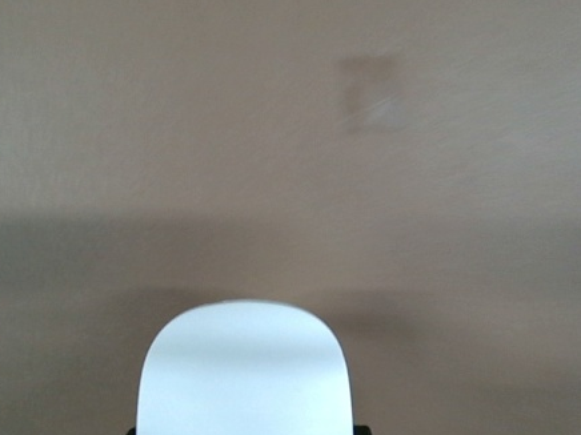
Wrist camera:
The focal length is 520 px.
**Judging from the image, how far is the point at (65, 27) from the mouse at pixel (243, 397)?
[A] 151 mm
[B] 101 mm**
[A]

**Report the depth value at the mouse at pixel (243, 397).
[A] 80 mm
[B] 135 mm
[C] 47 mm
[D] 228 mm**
[B]

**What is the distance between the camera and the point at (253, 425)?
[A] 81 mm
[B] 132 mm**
[B]

